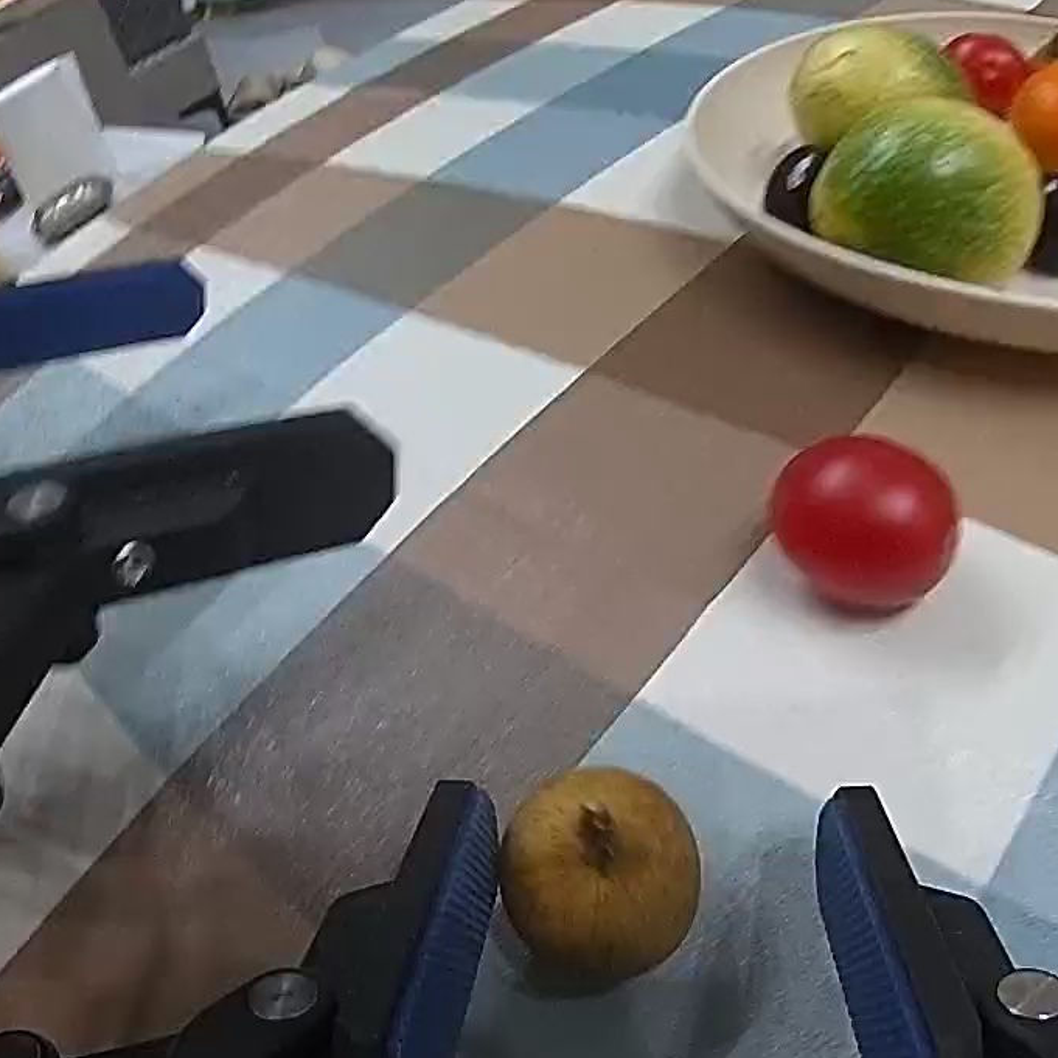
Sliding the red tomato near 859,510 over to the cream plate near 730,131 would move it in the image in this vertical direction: up.
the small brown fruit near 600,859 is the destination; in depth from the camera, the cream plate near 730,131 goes closer
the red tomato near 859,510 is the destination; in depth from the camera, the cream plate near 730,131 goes closer
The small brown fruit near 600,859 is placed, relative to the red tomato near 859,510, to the left in this shot.
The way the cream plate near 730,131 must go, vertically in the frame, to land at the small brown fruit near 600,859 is down.
